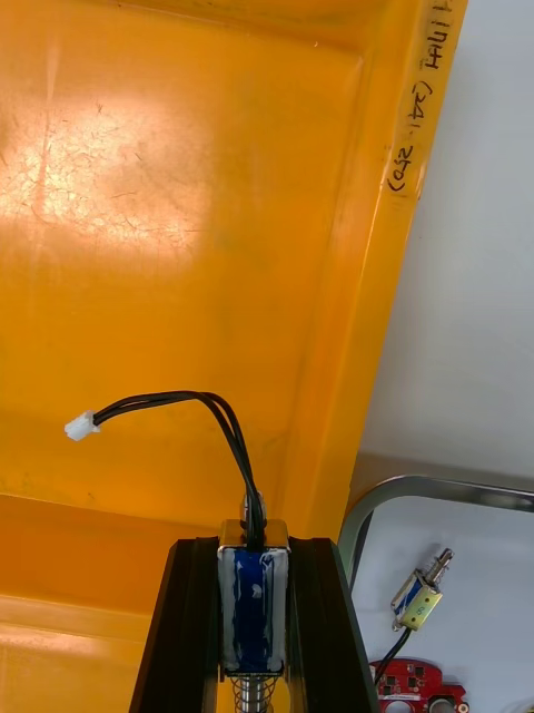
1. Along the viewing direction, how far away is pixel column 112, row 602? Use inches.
8.0 inches
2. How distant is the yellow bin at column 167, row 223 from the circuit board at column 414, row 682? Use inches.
12.8 inches
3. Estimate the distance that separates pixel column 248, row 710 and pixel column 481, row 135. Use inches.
10.0 inches
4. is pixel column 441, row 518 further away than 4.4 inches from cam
Yes
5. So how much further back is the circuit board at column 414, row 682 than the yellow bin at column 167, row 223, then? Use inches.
2.2 inches
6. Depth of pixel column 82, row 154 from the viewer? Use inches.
8.6 inches
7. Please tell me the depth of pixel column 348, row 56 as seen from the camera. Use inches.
8.3 inches
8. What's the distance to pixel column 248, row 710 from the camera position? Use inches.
3.6 inches
